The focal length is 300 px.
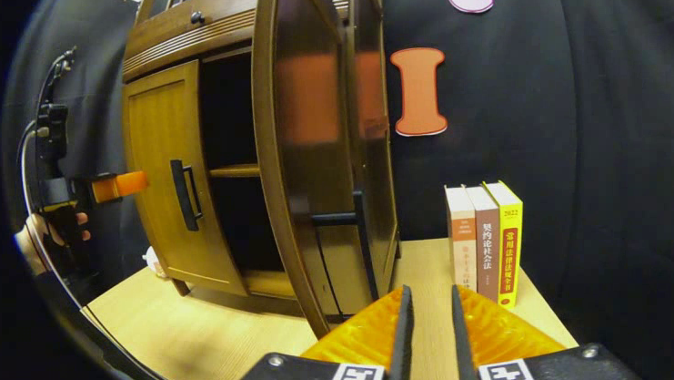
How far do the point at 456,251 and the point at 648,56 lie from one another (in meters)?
0.796

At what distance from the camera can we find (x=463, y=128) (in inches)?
28.19

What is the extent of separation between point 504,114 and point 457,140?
0.520 ft

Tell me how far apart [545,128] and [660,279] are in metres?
0.605

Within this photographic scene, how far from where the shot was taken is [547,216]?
2.372 feet

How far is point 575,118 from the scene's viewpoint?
667 mm

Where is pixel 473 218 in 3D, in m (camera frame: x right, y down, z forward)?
(0.144, 0.035, 0.295)

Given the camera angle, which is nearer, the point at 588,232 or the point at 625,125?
the point at 625,125

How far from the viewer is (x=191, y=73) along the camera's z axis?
1.086 feet

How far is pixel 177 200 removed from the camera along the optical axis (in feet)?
1.269

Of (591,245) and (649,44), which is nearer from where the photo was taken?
(649,44)

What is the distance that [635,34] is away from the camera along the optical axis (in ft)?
1.272

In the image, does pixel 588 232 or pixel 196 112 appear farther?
pixel 588 232

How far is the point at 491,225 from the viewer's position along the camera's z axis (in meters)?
0.288

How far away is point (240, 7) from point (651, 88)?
0.910 m

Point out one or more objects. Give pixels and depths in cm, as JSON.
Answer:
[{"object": "light wooden table", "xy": [205, 337], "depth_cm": 36.5}]

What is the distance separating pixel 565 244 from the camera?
0.736 meters

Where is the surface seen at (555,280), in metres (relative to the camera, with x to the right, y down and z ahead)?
(0.703, 0.366, 0.767)
